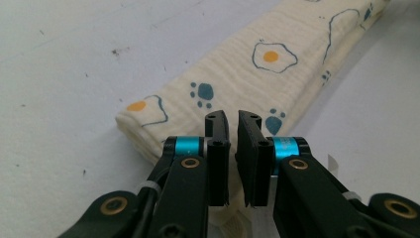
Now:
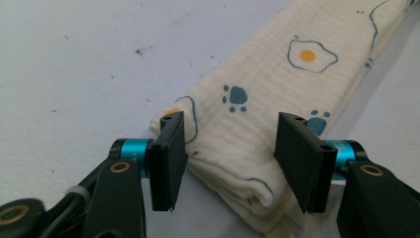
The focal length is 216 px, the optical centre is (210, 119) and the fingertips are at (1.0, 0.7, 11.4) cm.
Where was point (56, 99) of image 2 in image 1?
[27, 94]
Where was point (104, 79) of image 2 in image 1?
[78, 77]
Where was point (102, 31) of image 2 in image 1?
[80, 29]
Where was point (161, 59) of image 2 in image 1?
[137, 60]
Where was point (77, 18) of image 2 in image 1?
[55, 14]
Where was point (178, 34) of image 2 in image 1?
[156, 37]
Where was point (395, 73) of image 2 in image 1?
[349, 88]
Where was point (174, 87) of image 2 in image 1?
[147, 89]
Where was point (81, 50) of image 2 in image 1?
[57, 46]
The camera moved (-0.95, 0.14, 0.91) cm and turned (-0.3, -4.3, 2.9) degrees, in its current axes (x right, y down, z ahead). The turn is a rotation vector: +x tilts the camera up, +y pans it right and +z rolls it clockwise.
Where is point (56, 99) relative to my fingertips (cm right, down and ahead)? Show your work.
Match in image 1: (27, 94)
Lens distortion: small
With the camera's turn undone = (27, 94) rotated by (0.3, 4.3, -2.9) degrees = (52, 103)
Disparity in x = 52 - 56 = -4 px, too small to triangulate
Estimated depth ~ 13.2 cm
Right of the camera = (x - centre x) * depth / focal length = (56 - 210) * 13.2 / 216 = -9.4 cm
Down from the camera = (y - centre y) * depth / focal length = (99 - 119) * 13.2 / 216 = -1.2 cm
From the fingertips = (right, down, depth) - fingertips = (-9.4, -1.2, 13.2) - (1.0, 0.7, 11.4) = (-10.4, -1.9, 1.8) cm
Is that point where the fingertips would close? no
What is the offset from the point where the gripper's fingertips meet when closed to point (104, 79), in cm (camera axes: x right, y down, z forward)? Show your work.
Match in image 1: (78, 77)
Lens distortion: small
With the camera's turn undone = (78, 77) rotated by (0.3, 4.3, -2.9) degrees = (97, 84)
Disparity in x = 97 - 104 = -7 px, too small to triangulate
Estimated depth ~ 14.1 cm
Right of the camera = (x - centre x) * depth / focal length = (104 - 210) * 14.1 / 216 = -6.9 cm
Down from the camera = (y - centre y) * depth / focal length = (79 - 119) * 14.1 / 216 = -2.6 cm
From the fingertips = (right, down, depth) - fingertips = (-6.9, -2.6, 14.1) - (1.0, 0.7, 11.4) = (-7.9, -3.3, 2.7) cm
Is that point where the fingertips would close? no
